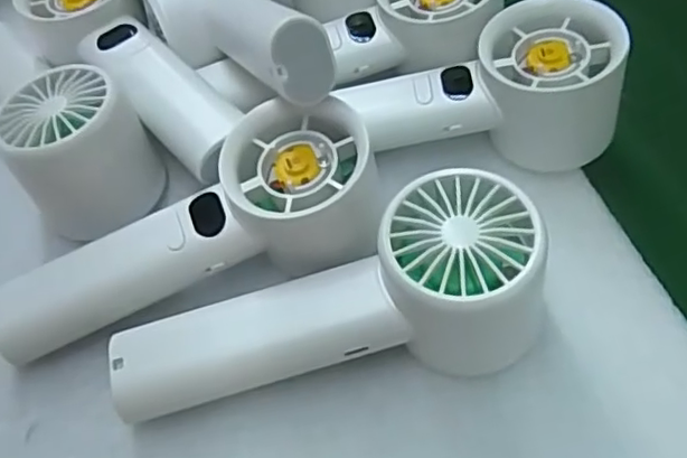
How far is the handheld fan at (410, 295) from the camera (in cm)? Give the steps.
Endpoints: (108, 342), (543, 281)
Physical size ≈ 15.4 cm
Size in pixels = √((543 − 108)² + (342 − 281)²) = 439 px
Focal length ≈ 680 px
Distance from the camera = focal length × physical size / size in pixels = 680 × 15.4 / 439 = 23.9 cm
